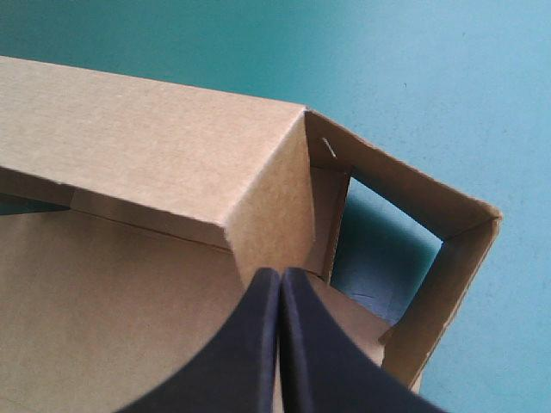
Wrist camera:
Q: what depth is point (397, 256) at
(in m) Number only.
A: 0.377
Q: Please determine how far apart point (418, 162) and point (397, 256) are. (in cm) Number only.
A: 9.6
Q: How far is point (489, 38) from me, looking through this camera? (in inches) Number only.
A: 17.7
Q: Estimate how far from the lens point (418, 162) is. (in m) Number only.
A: 0.408
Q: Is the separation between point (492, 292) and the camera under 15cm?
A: No.
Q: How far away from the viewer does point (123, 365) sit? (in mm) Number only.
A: 316
